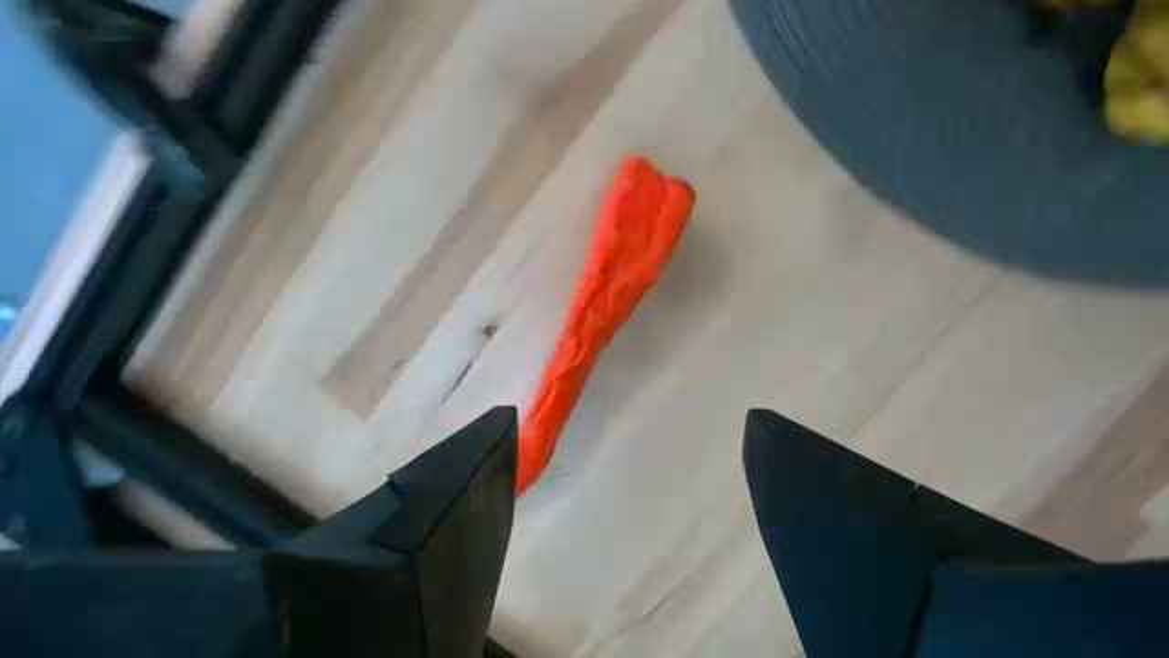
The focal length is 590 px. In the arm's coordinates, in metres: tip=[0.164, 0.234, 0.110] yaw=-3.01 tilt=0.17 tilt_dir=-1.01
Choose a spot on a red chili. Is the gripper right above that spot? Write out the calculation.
Red chili: pixel (603, 313)
Going straight down, the gripper lands at: (639, 322)
Offset right in the picture ~ -0.012 m
Offset up in the picture ~ 0.007 m
Picture right, in the arm's axes = (cos(yaw), sin(yaw)) = (cos(-3.01), sin(-3.01)) = (-0.991, -0.131)
Picture up, in the arm's axes = (-sin(yaw), cos(yaw)) = (0.131, -0.991)
Move = offset right * picture right + offset up * picture up = -0.012 * (-0.991, -0.131) + 0.007 * (0.131, -0.991) = (0.013, -0.005) m
Target = tip + move = (0.164, 0.234) + (0.013, -0.005) = (0.177, 0.229) m
Distance to move = sqrt(0.013**2 + (-0.005)**2) = 0.014 m
Lined up (within 0.02 m)? 0.014 < 0.02, so yes
